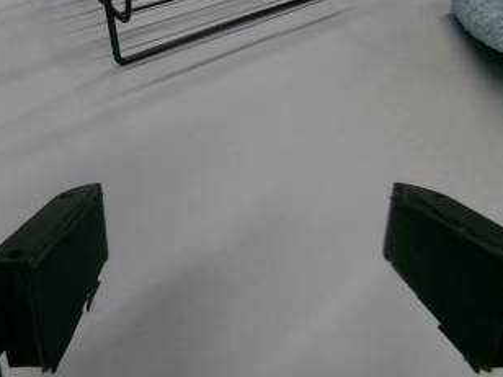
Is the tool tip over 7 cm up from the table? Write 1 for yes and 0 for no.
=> 0.
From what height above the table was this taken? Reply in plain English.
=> It's 13.7 cm up.
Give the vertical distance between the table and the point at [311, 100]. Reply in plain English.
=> It's 0.0 cm up.
